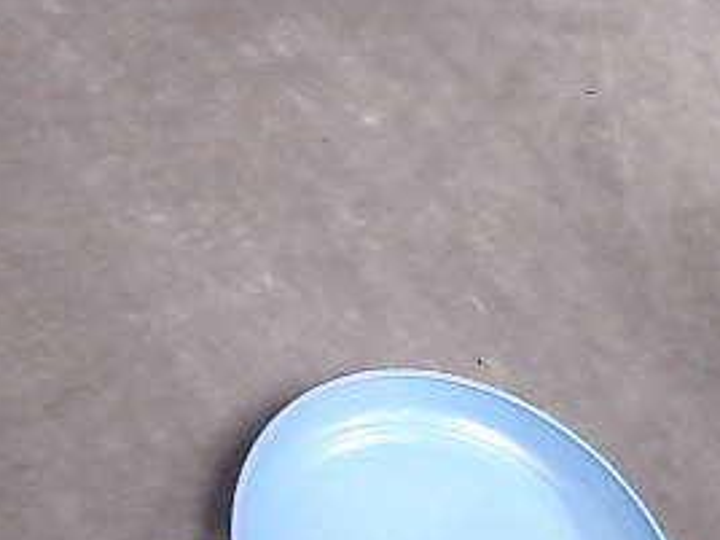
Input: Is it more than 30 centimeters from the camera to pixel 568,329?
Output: Yes.
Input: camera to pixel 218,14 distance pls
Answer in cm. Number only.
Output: 71.7
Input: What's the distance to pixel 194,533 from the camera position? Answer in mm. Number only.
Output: 464
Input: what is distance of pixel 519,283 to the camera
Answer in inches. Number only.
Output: 25.6
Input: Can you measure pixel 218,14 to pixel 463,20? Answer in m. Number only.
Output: 0.181
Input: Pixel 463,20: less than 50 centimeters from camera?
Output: No.
